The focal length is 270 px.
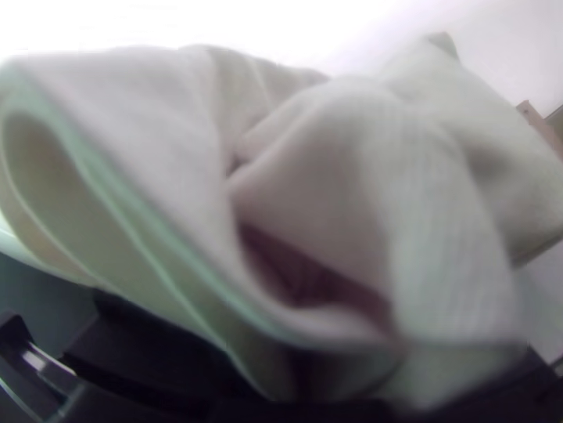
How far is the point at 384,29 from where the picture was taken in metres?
0.318

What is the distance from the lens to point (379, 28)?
0.318 meters

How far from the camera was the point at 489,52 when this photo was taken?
0.313 meters

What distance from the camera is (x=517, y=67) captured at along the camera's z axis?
302 millimetres

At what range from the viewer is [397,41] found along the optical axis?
1.079 ft

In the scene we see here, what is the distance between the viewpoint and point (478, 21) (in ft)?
0.874

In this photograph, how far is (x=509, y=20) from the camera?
0.247 metres
